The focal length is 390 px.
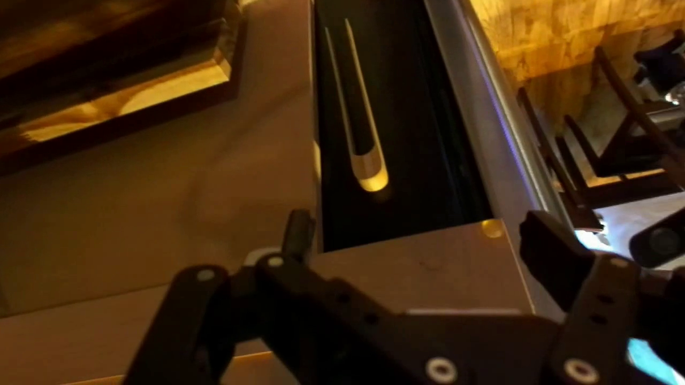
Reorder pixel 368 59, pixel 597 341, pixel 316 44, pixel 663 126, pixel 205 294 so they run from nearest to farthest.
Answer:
pixel 597 341 → pixel 205 294 → pixel 368 59 → pixel 316 44 → pixel 663 126

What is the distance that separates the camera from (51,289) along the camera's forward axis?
363 mm

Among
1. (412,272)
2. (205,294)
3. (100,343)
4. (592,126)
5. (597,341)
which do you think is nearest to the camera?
(597,341)

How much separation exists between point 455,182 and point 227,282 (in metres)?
0.239

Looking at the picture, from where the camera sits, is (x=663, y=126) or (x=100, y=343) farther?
(x=663, y=126)

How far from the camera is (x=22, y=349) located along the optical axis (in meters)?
0.283

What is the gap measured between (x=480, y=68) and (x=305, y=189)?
7.81 inches

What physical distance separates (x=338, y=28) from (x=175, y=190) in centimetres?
25.1

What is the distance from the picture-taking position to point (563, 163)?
235.1 centimetres

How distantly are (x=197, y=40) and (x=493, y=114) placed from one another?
274 millimetres

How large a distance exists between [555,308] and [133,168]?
0.409 metres

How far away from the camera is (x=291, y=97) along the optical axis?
0.393m

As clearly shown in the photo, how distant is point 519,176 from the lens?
11.86 inches

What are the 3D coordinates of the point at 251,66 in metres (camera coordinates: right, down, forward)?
(-0.105, -0.144, 0.443)

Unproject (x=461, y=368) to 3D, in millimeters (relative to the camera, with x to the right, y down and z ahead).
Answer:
(21, 31, 70)

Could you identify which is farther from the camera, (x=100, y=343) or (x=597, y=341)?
(x=100, y=343)

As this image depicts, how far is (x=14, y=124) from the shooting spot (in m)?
0.382

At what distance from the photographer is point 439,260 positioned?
8.99 inches

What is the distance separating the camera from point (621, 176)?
216.9 centimetres

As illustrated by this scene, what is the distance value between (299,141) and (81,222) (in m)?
0.245

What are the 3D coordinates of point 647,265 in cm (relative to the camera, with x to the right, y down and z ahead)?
(23.1, 5.5, 30.0)

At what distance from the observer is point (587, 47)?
6.619ft

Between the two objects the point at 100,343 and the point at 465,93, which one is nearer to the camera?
the point at 100,343
